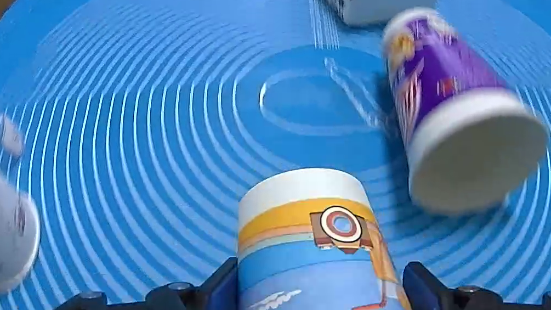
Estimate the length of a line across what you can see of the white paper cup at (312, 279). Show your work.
Actual size: about 4.9 cm
Edge pixels: (239, 280), (398, 278)
Size in the image = sqrt((398 - 239)^2 + (280 - 278)^2) = 159 px
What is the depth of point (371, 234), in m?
0.13
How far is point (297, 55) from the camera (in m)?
0.30
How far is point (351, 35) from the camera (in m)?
0.32
